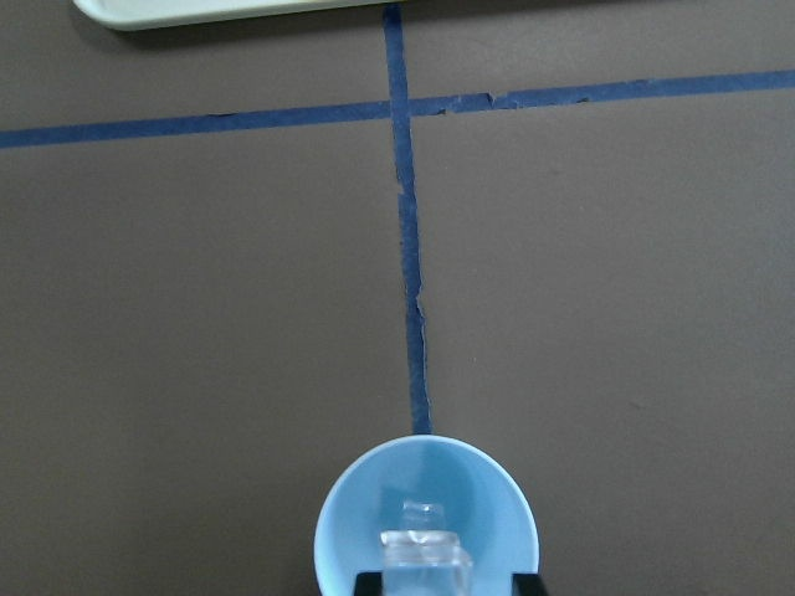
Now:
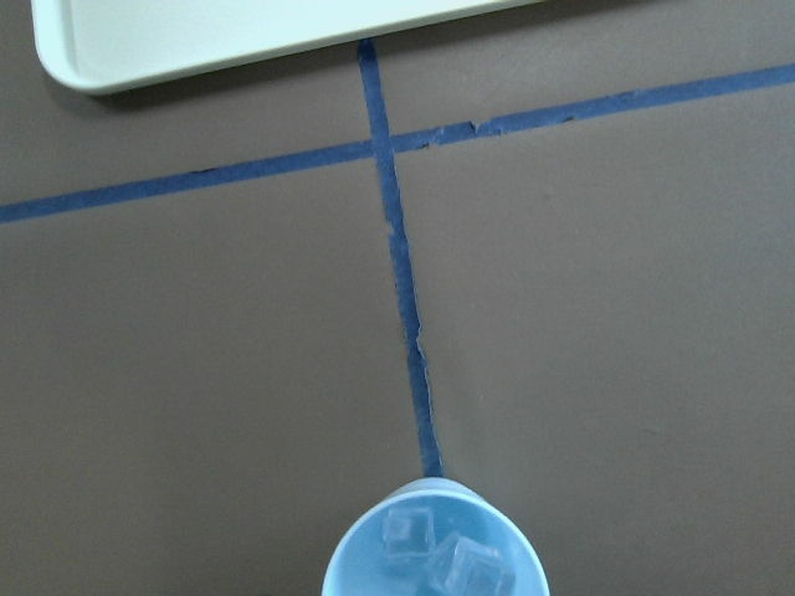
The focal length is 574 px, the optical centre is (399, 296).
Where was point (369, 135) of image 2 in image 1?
[388, 97]
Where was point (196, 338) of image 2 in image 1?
[199, 278]
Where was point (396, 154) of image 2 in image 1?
[413, 117]
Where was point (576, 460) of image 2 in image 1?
[562, 428]
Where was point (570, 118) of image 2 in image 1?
[585, 99]
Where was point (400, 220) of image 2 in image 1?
[411, 181]
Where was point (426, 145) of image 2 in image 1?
[443, 112]
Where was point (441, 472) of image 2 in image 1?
[430, 427]
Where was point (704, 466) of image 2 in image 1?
[685, 444]
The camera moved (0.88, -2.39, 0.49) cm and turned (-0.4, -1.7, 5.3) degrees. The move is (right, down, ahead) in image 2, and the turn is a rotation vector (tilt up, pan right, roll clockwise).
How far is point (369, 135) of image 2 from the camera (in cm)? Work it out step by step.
Match in image 1: (388, 97)
Lens distortion: small
With the camera's turn undone = (388, 97) rotated by (0.4, 1.7, -5.3) degrees = (386, 94)
Shift in y = 94 − 135 = -41 px
Pixels from centre = 94 − 296 = -202 px
Depth = (focal length × move down − pixels from centre × move ahead) / shift = (574 × (-2.39) − (-202) × 0.49) / (-41) = (-1371.86 − (-98.98)) / (-41) = -1272.88 / (-41) = 31.0 cm
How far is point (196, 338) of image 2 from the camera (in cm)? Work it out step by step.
Match in image 1: (199, 278)
Lens distortion: small
With the camera's turn undone = (199, 278) rotated by (0.4, 1.7, -5.3) degrees = (217, 292)
Shift in y = 292 − 338 = -46 px
Pixels from centre = 292 − 296 = -4 px
Depth = (focal length × move down − pixels from centre × move ahead) / shift = (574 × (-2.39) − (-4) × 0.49) / (-46) = (-1371.86 − (-1.96)) / (-46) = -1369.9 / (-46) = 29.8 cm
